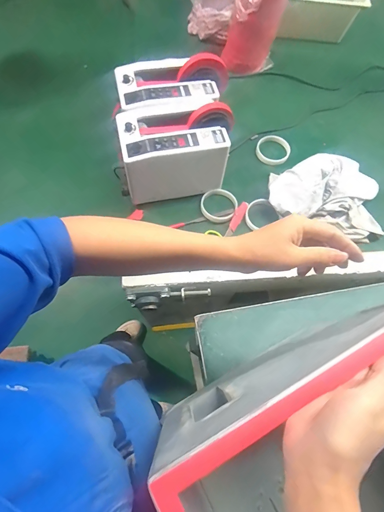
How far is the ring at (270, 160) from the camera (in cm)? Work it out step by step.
Opposite edges: (255, 150), (290, 150)
Real span ≈ 9.1 cm
Span in the image = 290 - 255 = 35 px
Focal length ≈ 280 px
Depth = focal length · real span / span in the image = 280 · 9.1 / 35 = 72.8 cm
